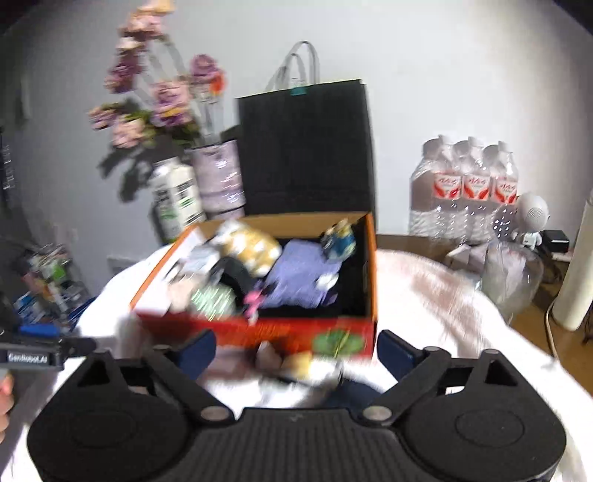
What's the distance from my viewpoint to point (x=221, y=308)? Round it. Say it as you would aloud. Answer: Thirteen inches
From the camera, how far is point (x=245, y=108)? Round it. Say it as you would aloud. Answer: Eighteen inches
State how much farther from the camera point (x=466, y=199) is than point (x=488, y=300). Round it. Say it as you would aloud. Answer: Seven inches
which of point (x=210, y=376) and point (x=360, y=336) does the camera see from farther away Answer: Point (x=210, y=376)
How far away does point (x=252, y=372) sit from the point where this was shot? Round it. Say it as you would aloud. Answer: Twelve inches
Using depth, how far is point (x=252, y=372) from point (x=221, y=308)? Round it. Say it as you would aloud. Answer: Three inches
